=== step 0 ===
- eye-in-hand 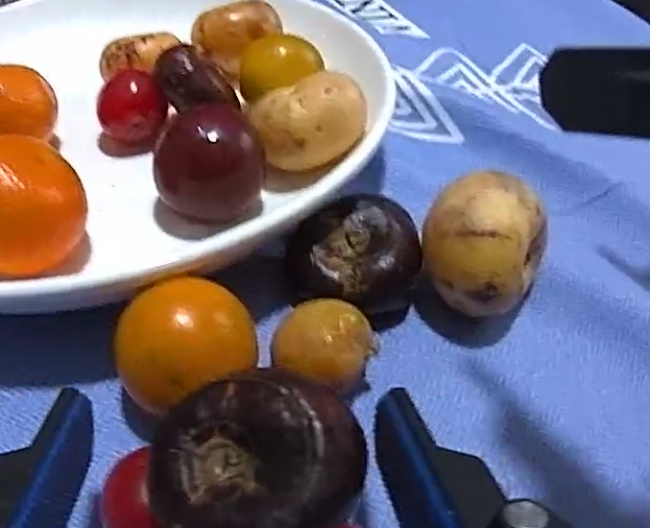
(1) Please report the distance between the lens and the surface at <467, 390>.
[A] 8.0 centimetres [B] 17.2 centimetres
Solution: [B] 17.2 centimetres
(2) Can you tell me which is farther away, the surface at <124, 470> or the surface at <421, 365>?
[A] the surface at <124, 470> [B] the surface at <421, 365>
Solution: [B] the surface at <421, 365>
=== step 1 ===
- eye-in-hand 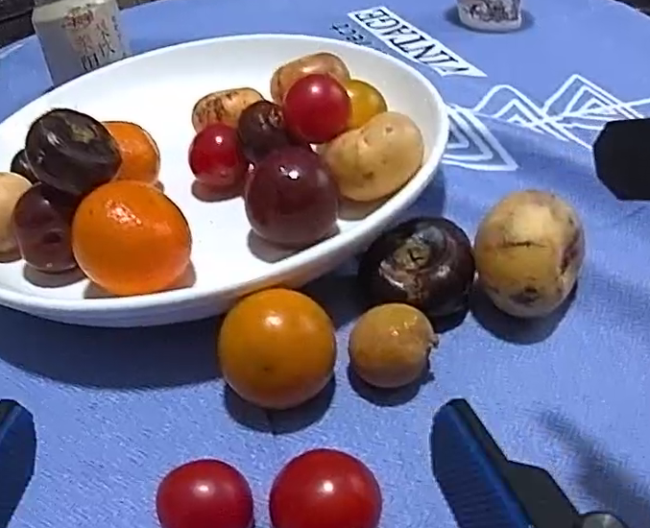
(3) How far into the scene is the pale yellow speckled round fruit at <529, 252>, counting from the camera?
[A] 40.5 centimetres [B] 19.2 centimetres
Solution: [B] 19.2 centimetres
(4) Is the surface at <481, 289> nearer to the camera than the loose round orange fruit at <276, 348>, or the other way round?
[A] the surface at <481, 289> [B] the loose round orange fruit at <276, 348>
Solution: [B] the loose round orange fruit at <276, 348>
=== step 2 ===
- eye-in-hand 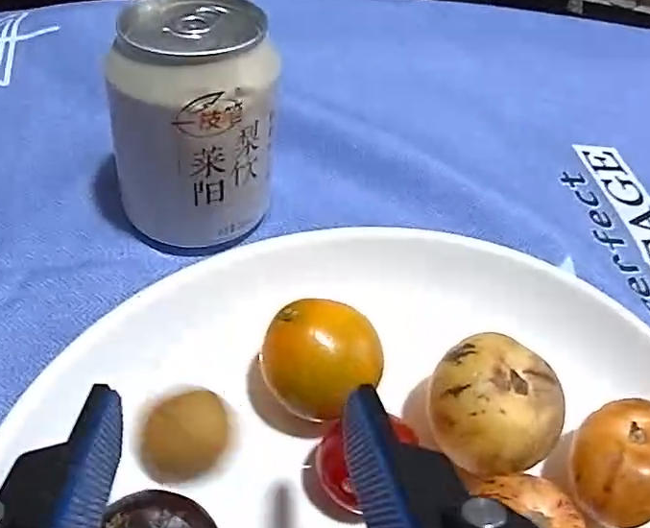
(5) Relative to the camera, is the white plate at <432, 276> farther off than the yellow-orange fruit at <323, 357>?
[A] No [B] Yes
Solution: [B] Yes
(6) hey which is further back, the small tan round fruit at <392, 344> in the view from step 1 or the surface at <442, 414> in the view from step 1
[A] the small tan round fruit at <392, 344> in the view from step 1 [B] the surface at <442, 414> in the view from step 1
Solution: [A] the small tan round fruit at <392, 344> in the view from step 1
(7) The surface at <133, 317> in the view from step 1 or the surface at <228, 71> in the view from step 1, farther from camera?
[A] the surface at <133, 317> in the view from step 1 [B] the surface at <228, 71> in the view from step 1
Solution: [B] the surface at <228, 71> in the view from step 1
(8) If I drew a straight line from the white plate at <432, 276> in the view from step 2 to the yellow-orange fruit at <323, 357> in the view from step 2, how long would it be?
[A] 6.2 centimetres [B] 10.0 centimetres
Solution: [A] 6.2 centimetres
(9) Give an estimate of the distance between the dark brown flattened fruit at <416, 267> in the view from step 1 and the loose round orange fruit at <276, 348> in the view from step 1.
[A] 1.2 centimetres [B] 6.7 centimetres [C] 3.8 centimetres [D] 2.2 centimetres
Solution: [B] 6.7 centimetres
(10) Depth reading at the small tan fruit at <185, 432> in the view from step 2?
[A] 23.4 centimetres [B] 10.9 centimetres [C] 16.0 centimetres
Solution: [C] 16.0 centimetres
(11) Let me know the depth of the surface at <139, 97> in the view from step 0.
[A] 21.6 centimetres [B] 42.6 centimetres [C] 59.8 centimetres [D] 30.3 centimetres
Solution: [A] 21.6 centimetres
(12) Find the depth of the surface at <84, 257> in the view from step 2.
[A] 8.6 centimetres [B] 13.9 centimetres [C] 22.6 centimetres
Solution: [C] 22.6 centimetres
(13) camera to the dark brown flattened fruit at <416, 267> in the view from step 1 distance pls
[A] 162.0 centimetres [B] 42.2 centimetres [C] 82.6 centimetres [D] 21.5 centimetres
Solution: [D] 21.5 centimetres
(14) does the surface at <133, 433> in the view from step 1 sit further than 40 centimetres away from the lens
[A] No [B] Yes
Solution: [A] No
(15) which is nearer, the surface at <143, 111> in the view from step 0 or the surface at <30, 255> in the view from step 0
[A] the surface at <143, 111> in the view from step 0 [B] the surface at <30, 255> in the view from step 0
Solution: [B] the surface at <30, 255> in the view from step 0
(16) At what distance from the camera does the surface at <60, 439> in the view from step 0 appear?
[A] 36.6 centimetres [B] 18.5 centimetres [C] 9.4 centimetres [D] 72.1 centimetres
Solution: [C] 9.4 centimetres
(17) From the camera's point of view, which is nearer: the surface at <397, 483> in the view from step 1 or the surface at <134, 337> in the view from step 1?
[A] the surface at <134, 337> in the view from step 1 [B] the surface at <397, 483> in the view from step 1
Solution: [B] the surface at <397, 483> in the view from step 1
